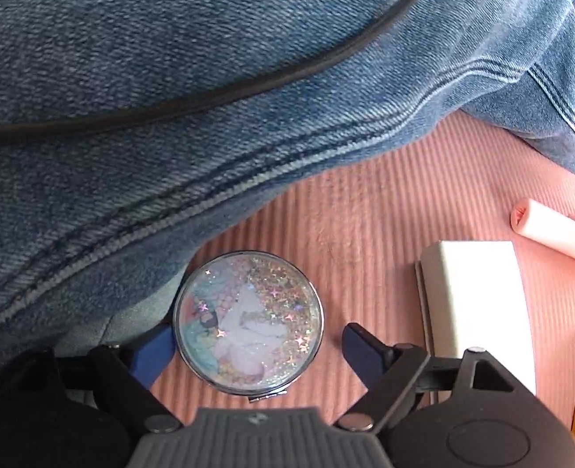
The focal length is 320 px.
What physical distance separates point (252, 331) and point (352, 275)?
68 millimetres

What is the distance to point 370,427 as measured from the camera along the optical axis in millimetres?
54

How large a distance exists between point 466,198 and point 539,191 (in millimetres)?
91

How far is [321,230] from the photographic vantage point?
17.6cm

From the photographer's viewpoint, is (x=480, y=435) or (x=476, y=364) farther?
(x=476, y=364)

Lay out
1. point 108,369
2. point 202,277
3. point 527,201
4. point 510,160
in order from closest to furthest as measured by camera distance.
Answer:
1. point 108,369
2. point 202,277
3. point 527,201
4. point 510,160

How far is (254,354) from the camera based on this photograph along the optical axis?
11.7 cm

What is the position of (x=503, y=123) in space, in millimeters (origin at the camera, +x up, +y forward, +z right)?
(97, 231, 189)

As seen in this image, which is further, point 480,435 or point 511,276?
point 511,276

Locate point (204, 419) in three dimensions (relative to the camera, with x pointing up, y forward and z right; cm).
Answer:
(-3.5, 5.3, -1.5)

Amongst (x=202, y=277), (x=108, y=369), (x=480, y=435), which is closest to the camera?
(x=480, y=435)

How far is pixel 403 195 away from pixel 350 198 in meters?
0.04

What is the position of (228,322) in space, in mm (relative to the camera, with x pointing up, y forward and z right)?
(-34, 121, -22)

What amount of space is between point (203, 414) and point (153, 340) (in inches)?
2.39

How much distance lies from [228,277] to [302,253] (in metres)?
0.05

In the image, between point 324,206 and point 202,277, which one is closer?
point 202,277

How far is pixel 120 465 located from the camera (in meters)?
0.04

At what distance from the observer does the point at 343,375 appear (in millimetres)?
144

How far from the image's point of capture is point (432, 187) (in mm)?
198

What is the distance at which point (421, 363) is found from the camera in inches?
3.26

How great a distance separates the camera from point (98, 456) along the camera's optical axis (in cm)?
3.8

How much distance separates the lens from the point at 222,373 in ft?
0.37

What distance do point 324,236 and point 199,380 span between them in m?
0.10
